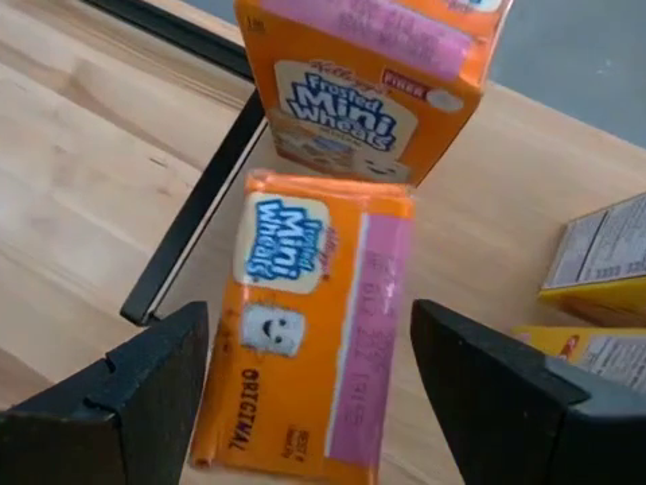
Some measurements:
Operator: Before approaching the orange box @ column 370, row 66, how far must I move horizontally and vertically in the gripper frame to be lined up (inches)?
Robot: It's 0.6 inches right and 2.3 inches up.
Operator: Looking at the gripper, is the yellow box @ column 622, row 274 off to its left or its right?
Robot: Hmm, right.
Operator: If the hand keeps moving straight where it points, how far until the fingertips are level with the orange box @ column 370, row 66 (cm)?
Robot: It's 3.2 centimeters.
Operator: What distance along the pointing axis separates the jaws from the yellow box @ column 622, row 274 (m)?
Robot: Close to 0.042 meters.
